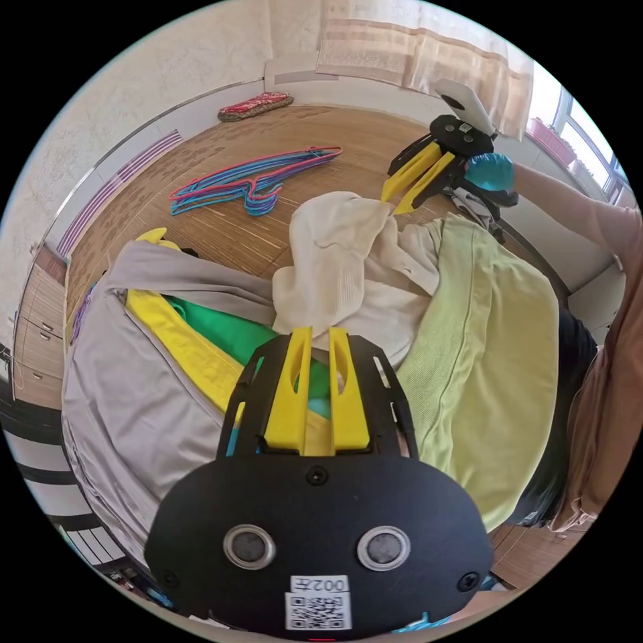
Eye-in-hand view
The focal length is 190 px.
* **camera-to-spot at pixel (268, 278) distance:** 28.3 centimeters
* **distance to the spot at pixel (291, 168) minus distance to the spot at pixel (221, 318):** 12.3 centimeters
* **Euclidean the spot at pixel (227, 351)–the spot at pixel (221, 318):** 4.7 centimeters
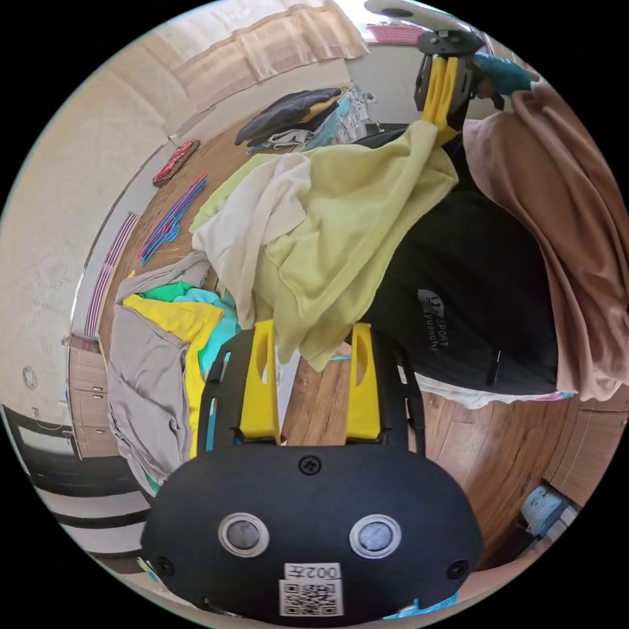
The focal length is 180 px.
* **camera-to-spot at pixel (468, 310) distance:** 10.5 centimeters
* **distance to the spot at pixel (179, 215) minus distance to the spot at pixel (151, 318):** 20.0 centimeters
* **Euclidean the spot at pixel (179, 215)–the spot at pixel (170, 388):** 66.1 centimeters
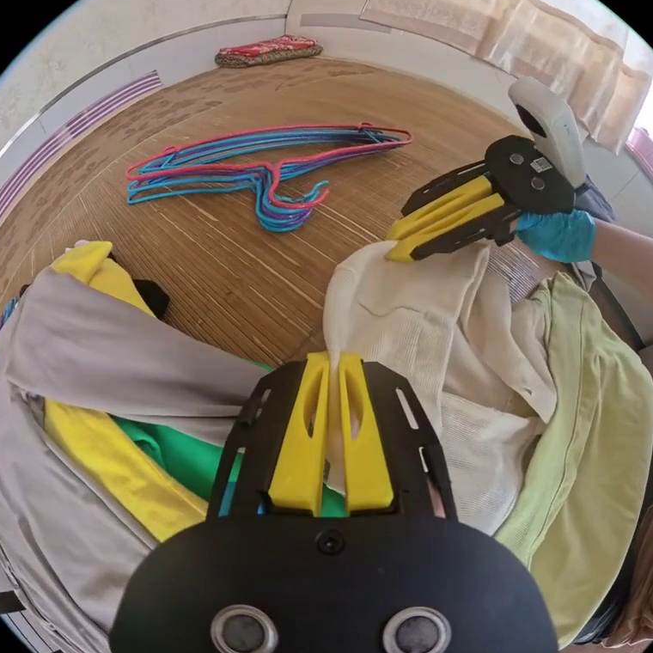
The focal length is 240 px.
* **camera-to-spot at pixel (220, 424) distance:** 14.9 centimeters
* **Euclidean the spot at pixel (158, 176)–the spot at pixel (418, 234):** 37.1 centimeters
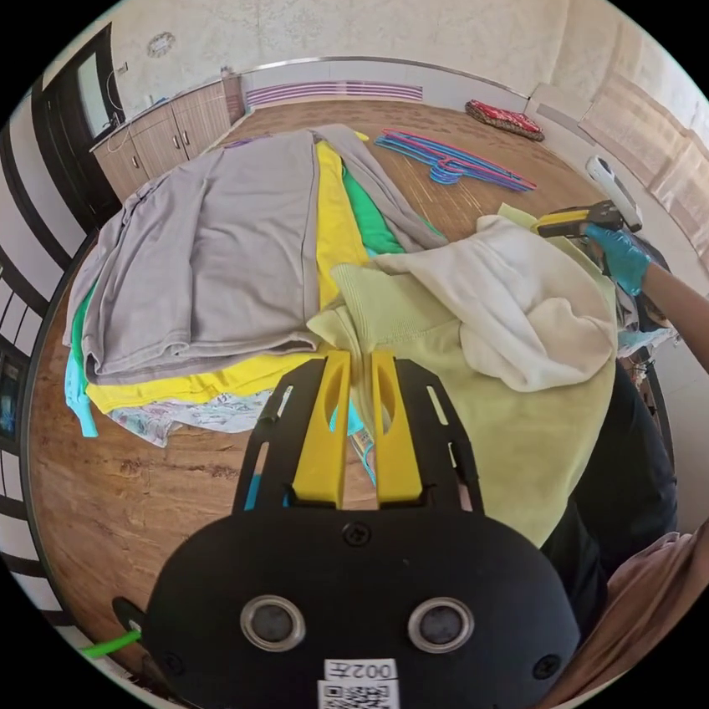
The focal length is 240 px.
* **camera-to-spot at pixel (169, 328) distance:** 22.8 centimeters
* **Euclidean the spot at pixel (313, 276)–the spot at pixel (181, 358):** 18.7 centimeters
